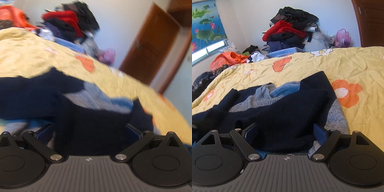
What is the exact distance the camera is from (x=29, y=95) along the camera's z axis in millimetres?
158

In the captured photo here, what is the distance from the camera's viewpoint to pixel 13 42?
308mm

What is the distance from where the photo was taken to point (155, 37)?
190.8 cm

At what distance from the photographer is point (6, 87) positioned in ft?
0.503

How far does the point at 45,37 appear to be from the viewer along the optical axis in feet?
1.875

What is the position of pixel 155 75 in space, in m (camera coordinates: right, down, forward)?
(1.439, -0.499, 2.371)

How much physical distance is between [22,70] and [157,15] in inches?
105.51

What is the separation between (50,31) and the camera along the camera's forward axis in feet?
1.927

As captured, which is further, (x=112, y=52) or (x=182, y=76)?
(x=112, y=52)

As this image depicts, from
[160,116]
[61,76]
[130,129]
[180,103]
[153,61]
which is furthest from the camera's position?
[153,61]

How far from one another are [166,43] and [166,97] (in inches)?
62.00

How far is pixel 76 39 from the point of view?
61.36 inches

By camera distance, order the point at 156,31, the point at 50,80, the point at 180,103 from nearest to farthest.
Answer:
the point at 50,80 < the point at 180,103 < the point at 156,31

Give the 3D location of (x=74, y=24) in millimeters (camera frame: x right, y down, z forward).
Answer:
(-281, -1020, 1310)

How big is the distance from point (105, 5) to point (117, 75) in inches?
79.43

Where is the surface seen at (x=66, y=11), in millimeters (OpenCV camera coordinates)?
(-385, -1192, 1169)

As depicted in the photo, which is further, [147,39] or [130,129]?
[147,39]

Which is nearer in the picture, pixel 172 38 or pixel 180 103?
pixel 180 103

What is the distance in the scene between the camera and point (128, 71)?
2.320 metres

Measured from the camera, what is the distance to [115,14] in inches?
68.56

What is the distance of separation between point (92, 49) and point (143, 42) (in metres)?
1.156

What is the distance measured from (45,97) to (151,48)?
2.518 metres

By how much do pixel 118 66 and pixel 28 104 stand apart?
2.336 m
